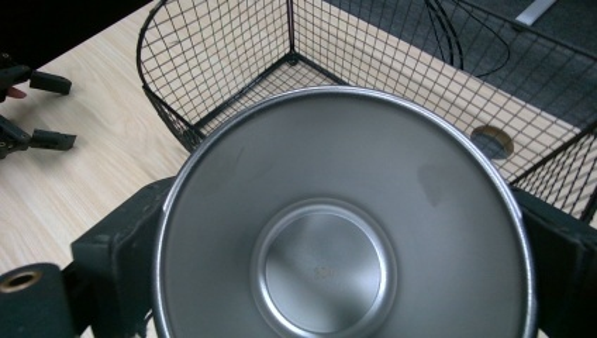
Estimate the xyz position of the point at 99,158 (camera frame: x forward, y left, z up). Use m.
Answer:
(0.368, 0.240, 0.012)

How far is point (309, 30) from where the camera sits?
0.454 metres

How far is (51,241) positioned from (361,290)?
0.363 meters

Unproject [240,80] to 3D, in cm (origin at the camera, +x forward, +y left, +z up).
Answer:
(41.7, 7.9, 11.9)

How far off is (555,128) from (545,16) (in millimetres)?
1353

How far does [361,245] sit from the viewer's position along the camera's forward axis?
93 mm

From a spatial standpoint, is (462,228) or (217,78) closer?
(462,228)

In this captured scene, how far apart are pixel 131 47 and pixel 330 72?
301 mm

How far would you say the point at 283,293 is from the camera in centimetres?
9.1

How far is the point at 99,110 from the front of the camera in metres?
0.403

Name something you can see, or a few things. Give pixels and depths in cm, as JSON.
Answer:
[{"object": "metal bowl", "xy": [341, 227], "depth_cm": 9.4}]

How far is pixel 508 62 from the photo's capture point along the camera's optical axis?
119.7 centimetres

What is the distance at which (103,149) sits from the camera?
374mm

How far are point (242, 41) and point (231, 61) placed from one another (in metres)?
0.044

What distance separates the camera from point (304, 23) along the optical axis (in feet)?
1.530

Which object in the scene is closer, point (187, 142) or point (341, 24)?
point (187, 142)

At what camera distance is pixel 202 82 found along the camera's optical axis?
41.7 centimetres

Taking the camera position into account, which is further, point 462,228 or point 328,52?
point 328,52
